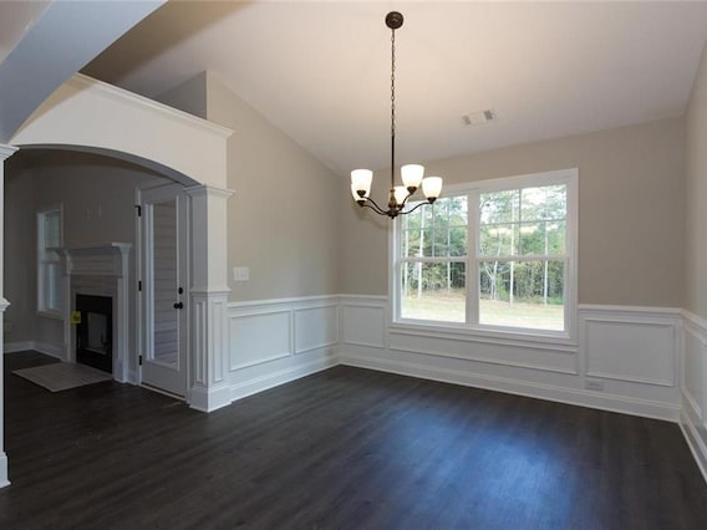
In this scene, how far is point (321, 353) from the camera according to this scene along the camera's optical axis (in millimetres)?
5103

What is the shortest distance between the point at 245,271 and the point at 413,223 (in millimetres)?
2109

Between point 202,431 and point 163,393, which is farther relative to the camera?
point 163,393

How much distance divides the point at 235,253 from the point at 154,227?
3.23 feet

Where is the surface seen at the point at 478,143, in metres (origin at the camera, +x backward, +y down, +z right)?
(-4.26, -1.27, 1.31)

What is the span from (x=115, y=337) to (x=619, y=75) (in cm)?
544

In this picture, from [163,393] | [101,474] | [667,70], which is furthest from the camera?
[163,393]

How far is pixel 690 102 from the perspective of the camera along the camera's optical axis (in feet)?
10.7

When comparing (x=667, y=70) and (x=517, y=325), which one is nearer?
(x=667, y=70)

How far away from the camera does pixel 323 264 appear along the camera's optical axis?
512 cm

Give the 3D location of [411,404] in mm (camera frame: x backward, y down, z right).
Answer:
(-3824, 1324, 544)

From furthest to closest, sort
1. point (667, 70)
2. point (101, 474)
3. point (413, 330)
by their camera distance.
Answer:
point (413, 330), point (667, 70), point (101, 474)

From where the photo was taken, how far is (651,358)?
3.57m

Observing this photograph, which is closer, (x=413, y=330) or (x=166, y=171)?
(x=166, y=171)

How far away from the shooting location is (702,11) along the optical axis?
257 centimetres

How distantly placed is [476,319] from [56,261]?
5865 millimetres

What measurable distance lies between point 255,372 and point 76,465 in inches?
69.6

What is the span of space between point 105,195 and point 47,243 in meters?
2.22

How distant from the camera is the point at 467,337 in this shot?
445cm

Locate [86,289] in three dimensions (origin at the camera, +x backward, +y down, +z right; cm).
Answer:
(-501, 31, -340)

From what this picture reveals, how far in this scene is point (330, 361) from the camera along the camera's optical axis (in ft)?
17.2

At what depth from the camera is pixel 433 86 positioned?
3.54 meters

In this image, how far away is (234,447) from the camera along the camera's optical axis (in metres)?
2.89
